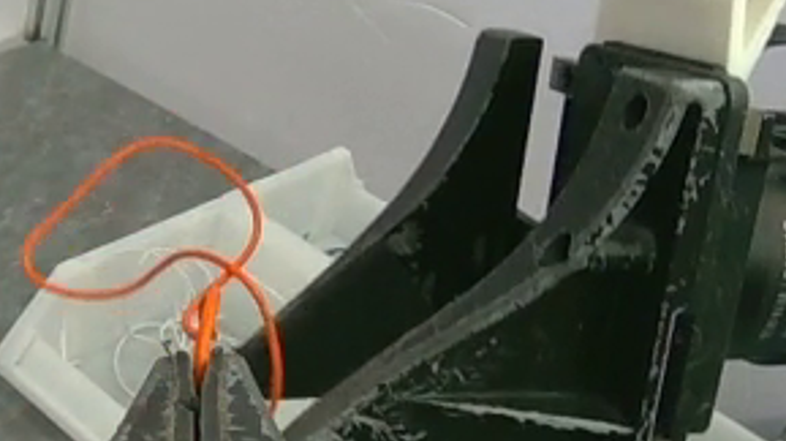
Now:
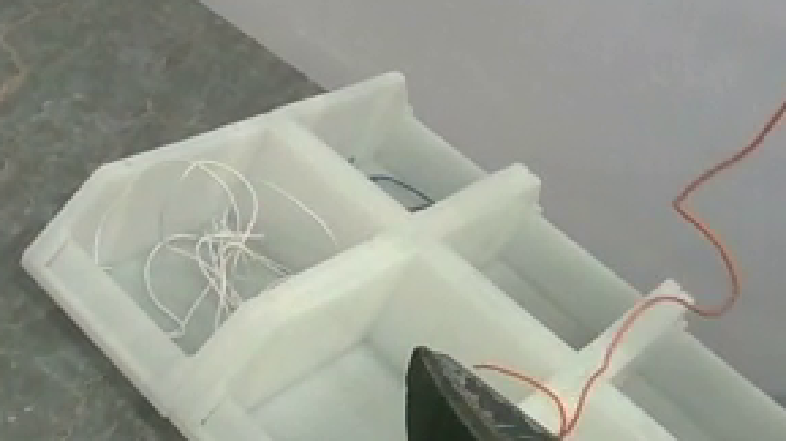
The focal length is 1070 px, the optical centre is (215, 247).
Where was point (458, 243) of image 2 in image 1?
hidden
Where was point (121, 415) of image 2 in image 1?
out of view
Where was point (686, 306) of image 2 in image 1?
hidden
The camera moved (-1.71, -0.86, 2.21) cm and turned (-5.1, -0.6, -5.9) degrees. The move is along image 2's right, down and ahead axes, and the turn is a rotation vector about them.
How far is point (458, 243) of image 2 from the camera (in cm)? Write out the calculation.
Match in image 1: hidden, so can't triangulate
Depth by eye: about 64.8 cm
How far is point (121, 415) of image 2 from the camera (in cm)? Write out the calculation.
Match in image 1: out of view, so can't triangulate
Depth by eye: about 54.8 cm
